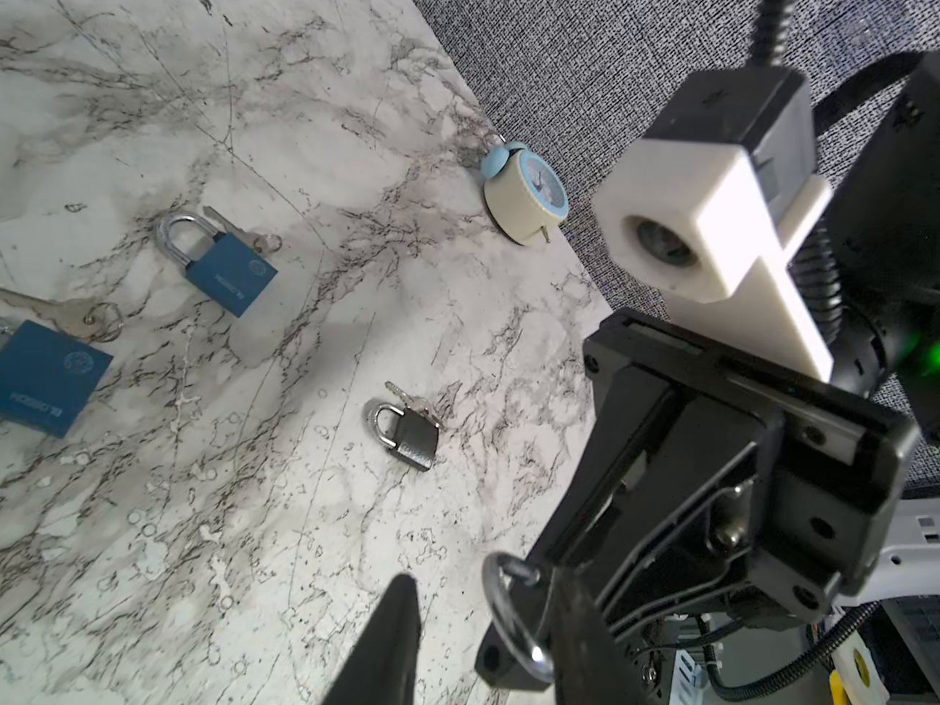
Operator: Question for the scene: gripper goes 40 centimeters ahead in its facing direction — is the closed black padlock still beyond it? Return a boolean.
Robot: false
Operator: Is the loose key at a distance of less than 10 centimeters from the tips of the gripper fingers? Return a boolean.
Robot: false
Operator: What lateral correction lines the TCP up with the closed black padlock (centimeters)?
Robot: left: 4.3 centimeters
